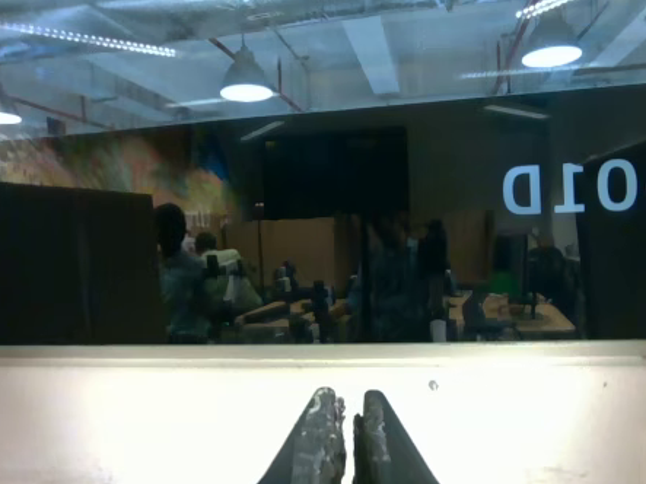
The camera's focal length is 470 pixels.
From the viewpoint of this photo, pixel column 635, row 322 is 76.6 centimetres away.
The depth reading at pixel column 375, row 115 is 89.4 centimetres.
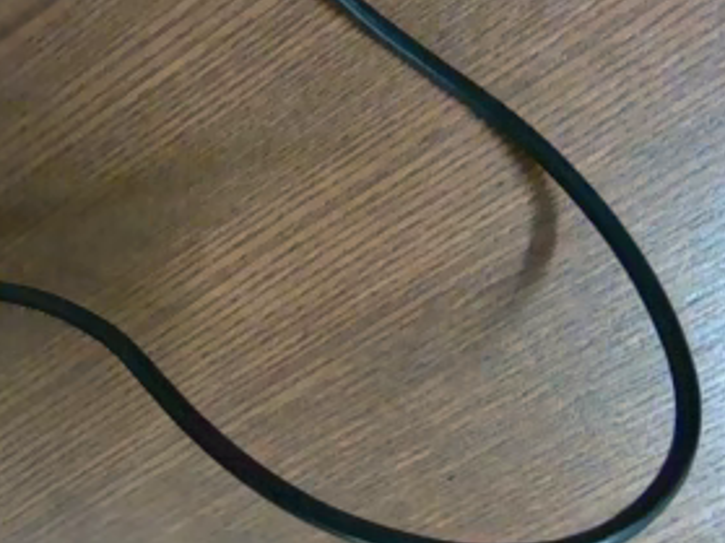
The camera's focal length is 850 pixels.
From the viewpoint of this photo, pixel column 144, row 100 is 19.1 centimetres away.
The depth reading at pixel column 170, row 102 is 19.0 centimetres.
